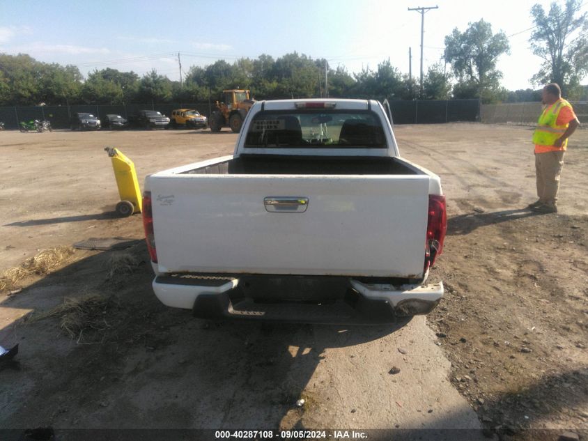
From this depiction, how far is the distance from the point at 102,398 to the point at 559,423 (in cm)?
291

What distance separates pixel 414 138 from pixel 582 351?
22119mm

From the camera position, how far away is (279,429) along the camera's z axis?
2477 mm

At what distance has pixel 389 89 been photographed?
47550 millimetres

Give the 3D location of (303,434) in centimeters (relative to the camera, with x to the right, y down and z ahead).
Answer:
(6, 129, 244)

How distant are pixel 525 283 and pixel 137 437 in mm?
3986

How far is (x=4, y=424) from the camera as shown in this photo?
8.31 feet

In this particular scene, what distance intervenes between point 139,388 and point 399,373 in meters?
1.88

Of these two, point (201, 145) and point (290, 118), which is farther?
point (201, 145)

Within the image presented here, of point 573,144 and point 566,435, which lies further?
point 573,144

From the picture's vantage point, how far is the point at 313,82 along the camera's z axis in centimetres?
5228

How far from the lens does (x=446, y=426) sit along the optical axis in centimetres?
245

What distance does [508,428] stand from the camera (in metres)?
2.42

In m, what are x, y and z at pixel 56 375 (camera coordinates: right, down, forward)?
(-1.77, 1.15, 3.03)

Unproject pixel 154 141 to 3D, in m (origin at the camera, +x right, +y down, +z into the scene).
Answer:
(-8.80, -5.01, 25.59)

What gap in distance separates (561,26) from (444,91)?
65.7 ft

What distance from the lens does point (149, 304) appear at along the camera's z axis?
4.10 m

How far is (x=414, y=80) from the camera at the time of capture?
47422 millimetres

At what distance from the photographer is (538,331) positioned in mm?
3451

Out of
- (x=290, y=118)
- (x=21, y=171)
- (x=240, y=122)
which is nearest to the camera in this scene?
(x=290, y=118)

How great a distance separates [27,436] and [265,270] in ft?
5.70

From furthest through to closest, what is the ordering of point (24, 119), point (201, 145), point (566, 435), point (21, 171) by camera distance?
point (24, 119), point (201, 145), point (21, 171), point (566, 435)

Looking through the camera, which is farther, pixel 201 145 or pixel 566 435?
pixel 201 145
